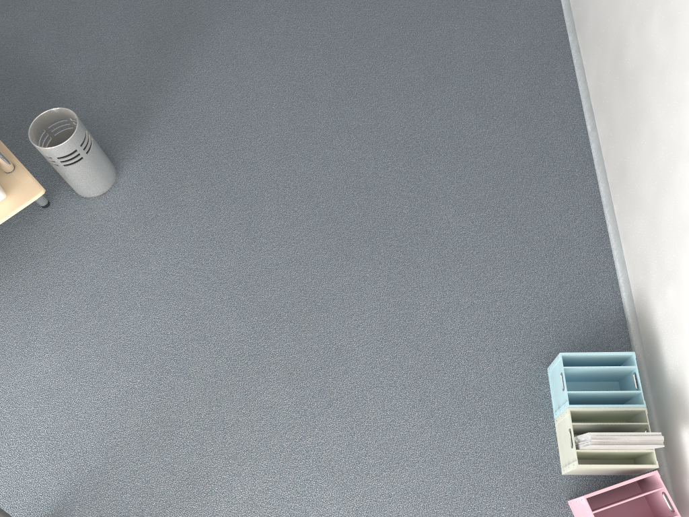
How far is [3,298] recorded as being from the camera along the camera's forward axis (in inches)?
99.2

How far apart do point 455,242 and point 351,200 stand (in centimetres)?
49

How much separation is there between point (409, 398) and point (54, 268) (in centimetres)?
160

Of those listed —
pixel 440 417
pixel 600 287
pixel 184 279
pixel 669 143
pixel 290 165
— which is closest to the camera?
pixel 669 143

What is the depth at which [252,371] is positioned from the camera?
2285mm

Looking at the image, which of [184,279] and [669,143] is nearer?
[669,143]

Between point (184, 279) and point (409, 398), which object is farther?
point (184, 279)

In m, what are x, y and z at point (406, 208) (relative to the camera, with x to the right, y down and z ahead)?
(0.26, -0.21, 2.55)

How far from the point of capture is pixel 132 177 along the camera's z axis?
2743mm

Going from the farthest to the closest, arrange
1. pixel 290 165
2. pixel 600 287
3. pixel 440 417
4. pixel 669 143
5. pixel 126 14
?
pixel 126 14 → pixel 290 165 → pixel 600 287 → pixel 440 417 → pixel 669 143

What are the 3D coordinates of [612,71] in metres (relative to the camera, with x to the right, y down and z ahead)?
(1.08, -0.75, 2.41)

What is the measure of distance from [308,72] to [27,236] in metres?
1.51

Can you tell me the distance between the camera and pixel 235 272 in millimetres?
2479

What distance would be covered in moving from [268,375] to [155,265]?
0.71m

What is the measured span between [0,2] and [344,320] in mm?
2769

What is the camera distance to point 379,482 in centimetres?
207

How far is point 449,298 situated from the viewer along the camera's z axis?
7.70 ft

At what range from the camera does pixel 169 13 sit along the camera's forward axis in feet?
10.5

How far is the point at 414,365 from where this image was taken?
7.36 feet

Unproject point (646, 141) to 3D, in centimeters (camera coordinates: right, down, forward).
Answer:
(106, -41, 210)

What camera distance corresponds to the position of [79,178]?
258 centimetres

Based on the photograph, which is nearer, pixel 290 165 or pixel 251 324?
pixel 251 324

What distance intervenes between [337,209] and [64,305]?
1.21m
